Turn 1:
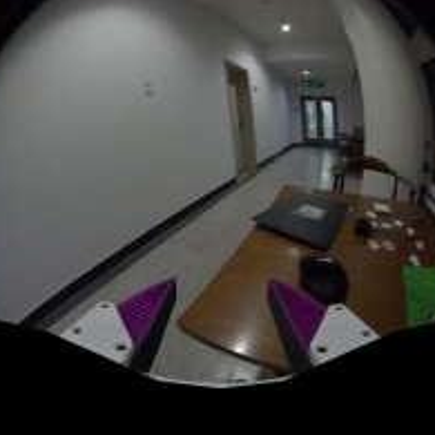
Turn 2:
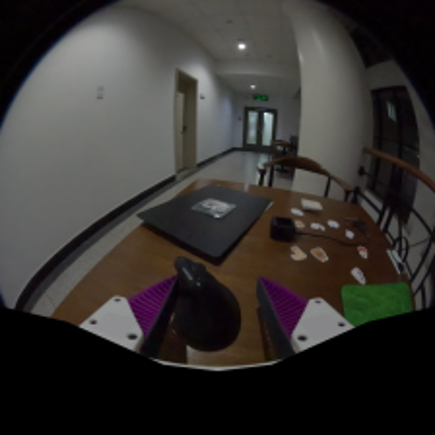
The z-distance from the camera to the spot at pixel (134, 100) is 1.48 metres.
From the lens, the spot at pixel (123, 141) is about 1.57 metres away.
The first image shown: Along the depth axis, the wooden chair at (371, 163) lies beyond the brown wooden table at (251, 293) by 0.69 metres.
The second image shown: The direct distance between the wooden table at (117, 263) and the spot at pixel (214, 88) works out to 4.75 metres.
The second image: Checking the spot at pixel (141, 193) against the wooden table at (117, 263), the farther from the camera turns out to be the spot at pixel (141, 193).
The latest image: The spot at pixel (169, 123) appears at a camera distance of 2.33 metres.
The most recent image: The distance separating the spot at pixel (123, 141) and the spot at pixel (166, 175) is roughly 1.11 metres.
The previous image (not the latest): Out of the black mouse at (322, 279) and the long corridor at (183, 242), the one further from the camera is the long corridor.
